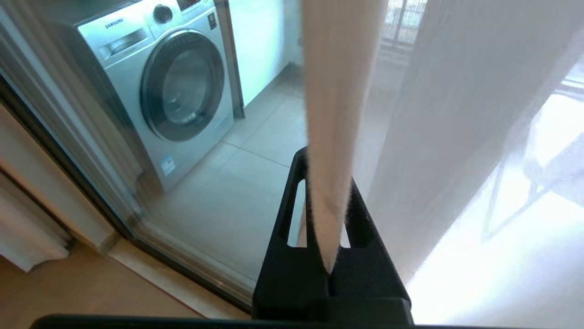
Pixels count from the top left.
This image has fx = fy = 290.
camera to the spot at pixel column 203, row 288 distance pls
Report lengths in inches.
44.8 in
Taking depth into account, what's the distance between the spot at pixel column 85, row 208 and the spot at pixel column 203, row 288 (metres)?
0.546 m
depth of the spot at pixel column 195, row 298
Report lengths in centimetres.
111.2 cm
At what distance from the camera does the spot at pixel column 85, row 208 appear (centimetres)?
111.6 cm
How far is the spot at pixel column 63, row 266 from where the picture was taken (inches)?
49.4 in
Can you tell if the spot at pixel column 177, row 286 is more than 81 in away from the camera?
No
